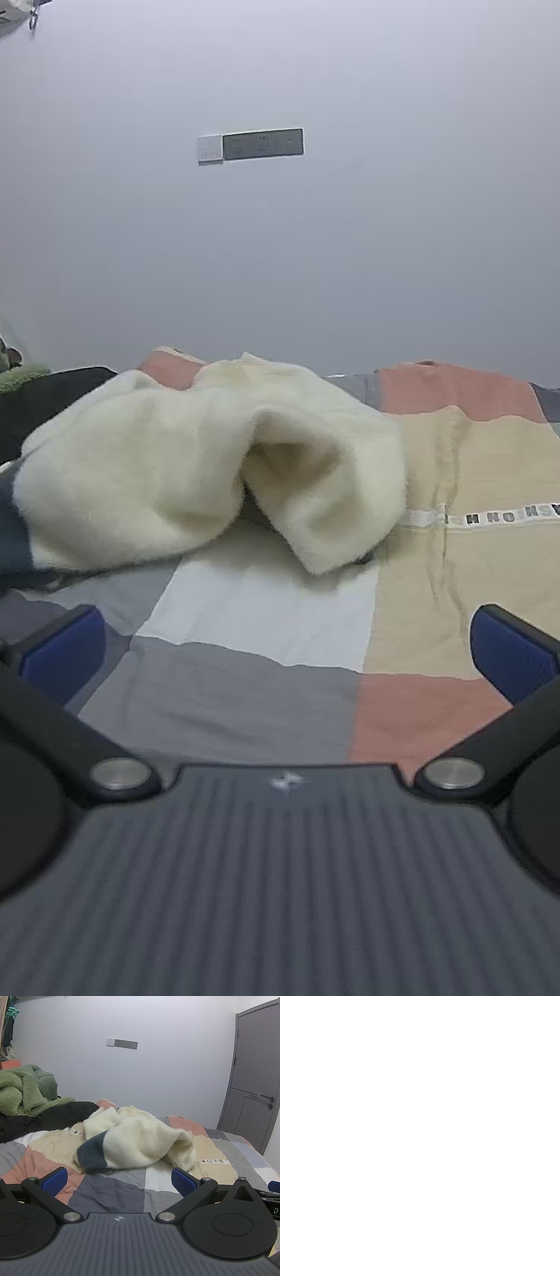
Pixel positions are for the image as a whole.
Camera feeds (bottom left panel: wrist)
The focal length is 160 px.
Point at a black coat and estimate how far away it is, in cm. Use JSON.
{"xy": [23, 1123], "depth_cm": 53.7}
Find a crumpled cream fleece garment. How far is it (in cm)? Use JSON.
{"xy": [141, 1137], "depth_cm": 46.3}
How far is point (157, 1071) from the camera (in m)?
1.718
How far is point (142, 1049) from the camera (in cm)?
163.6
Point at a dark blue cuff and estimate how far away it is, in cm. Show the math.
Location: (92, 1155)
Opposite edges: (76, 1154), (103, 1151)
Size in pixels = sqrt((103 - 76)**2 + (1154 - 1151)**2) = 27 px
True size ~ 7.6 cm
Distance = focal length * true size / size in pixels = 160 * 7.6 / 27 = 45.0 cm
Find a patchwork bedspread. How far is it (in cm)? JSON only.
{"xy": [12, 1151], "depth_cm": 43.3}
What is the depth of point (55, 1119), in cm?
62.2
